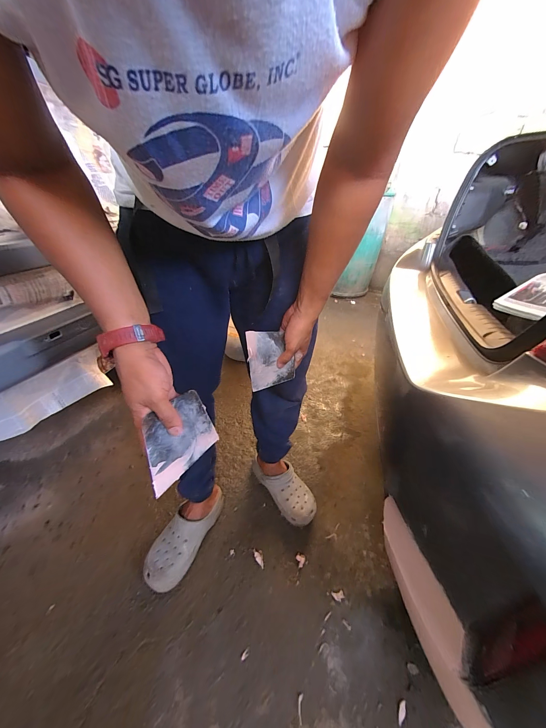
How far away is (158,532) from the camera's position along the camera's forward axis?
781mm

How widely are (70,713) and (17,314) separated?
2.740ft

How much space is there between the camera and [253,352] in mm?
547

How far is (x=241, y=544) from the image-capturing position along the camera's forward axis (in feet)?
2.526

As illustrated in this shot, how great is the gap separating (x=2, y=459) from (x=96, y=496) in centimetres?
40.0

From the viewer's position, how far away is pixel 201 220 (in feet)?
0.999

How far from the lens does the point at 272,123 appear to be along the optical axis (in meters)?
0.215

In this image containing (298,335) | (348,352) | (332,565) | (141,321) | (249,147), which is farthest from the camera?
(348,352)

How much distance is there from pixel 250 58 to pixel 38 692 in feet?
3.450

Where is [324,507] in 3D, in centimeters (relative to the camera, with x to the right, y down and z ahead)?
(17.2, 47.8, 87.5)

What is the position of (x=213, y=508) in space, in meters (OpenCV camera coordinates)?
(-0.182, 0.443, 0.806)

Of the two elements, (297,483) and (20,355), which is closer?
(20,355)

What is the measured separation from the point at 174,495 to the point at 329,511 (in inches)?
20.40

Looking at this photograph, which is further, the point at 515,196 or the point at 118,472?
the point at 515,196

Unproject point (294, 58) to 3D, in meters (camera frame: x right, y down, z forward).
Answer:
(0.015, -0.207, 0.178)

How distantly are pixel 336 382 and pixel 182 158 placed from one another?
1328mm

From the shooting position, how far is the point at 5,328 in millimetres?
611

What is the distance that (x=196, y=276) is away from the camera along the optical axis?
48.0 cm

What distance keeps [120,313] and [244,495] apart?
0.769 m

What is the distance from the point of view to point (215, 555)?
29.37 inches

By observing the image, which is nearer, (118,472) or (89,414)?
(118,472)

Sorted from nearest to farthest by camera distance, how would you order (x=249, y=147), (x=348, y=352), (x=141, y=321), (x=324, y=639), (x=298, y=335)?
(x=249, y=147)
(x=141, y=321)
(x=298, y=335)
(x=324, y=639)
(x=348, y=352)

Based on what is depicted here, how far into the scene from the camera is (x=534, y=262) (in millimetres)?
971
